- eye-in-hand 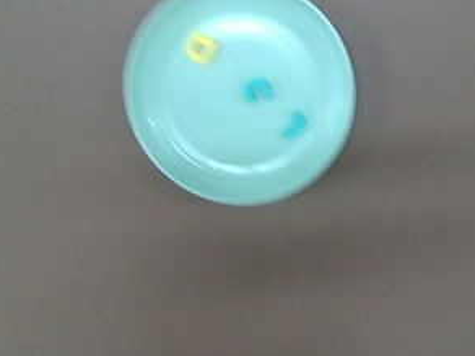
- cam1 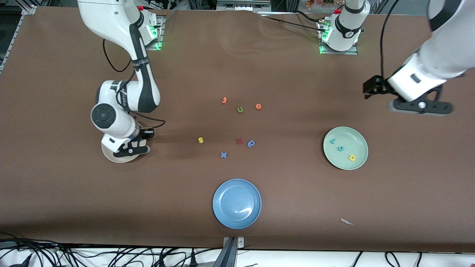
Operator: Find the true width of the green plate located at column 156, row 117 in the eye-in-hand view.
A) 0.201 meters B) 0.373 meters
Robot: A
